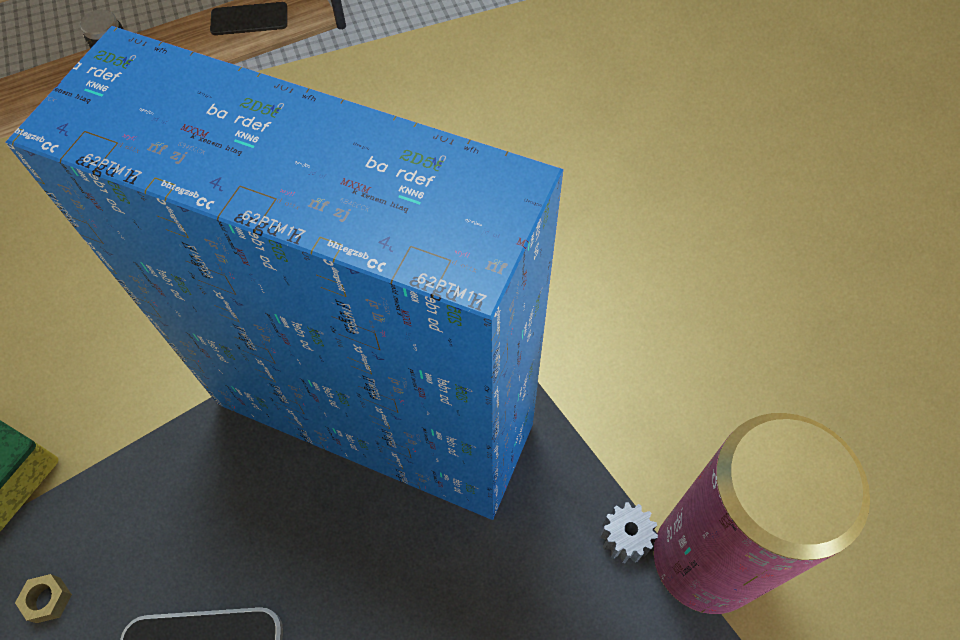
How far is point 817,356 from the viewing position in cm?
44.4

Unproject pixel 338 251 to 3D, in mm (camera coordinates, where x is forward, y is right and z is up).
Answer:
(223, -40, 20)

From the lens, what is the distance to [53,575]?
38.5cm

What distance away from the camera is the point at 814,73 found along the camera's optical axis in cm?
54.8

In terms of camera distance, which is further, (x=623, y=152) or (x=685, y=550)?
(x=623, y=152)

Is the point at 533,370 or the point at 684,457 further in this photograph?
the point at 684,457

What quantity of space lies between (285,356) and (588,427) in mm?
183

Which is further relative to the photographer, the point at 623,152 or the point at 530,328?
the point at 623,152

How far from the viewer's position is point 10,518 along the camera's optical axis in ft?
1.33

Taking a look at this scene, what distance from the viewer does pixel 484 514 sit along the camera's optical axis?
1.308 ft

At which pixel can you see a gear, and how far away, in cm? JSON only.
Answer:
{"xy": [634, 526], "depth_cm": 38.7}

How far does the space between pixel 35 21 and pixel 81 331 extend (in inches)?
53.08

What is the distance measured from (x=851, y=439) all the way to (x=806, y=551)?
0.18 meters

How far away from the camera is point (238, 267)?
0.25 meters

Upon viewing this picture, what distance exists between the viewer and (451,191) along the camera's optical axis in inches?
9.16

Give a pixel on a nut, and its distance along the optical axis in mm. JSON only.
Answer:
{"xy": [33, 593], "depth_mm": 383}

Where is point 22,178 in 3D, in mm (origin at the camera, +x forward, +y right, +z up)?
(515, -301, 93)

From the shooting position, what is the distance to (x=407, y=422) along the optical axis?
321 mm

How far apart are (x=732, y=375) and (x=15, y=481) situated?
0.38m
